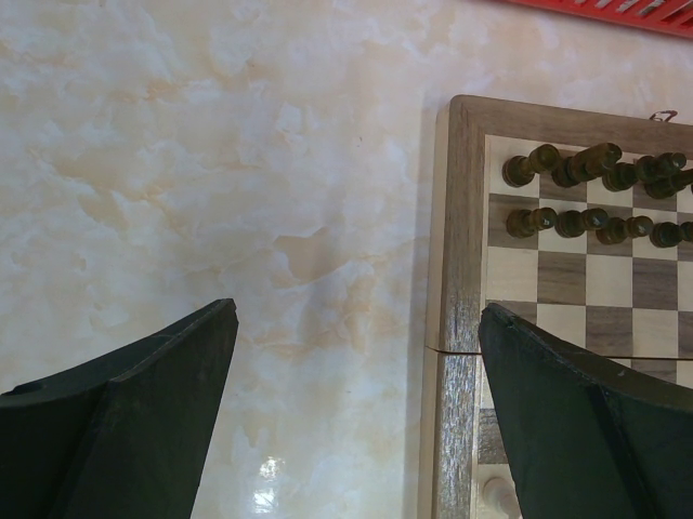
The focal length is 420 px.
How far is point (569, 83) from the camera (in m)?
0.275
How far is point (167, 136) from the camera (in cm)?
23.3
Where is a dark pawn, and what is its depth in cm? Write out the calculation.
Pixel: (525, 222)
Opposite edges: (506, 225), (556, 220)
Apparent span = √((556 - 506)² + (225 - 220)²) = 50 px
True span ≈ 2.7 cm
Distance from the camera = focal length · true span / apparent span = 420 · 2.7 / 50 = 22.7 cm
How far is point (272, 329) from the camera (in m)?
0.237
